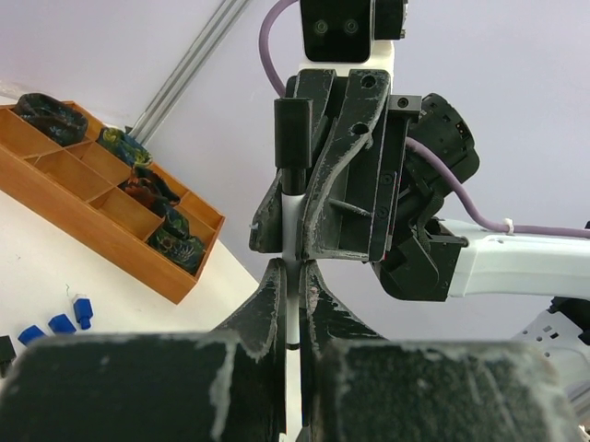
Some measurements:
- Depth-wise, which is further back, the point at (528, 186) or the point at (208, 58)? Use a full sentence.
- Comparing how far the point at (528, 186) and the point at (208, 58) are from the camera, the farther is the point at (208, 58).
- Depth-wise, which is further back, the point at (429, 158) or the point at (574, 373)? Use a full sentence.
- Comparing how far the point at (429, 158) and the point at (574, 373) are from the camera, the farther is the point at (574, 373).
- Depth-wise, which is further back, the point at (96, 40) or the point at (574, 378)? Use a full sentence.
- Comparing how far the point at (96, 40) and the point at (574, 378) are from the camera, the farther is the point at (96, 40).
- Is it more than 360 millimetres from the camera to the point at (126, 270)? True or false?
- true
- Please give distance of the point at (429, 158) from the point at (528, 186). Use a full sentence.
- In the real scene, the point at (429, 158) and the point at (528, 186) are separated by 507 millimetres, point to point.
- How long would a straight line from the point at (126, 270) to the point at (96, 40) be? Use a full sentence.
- The distance separating the point at (126, 270) and the point at (96, 40) is roughly 440 millimetres.
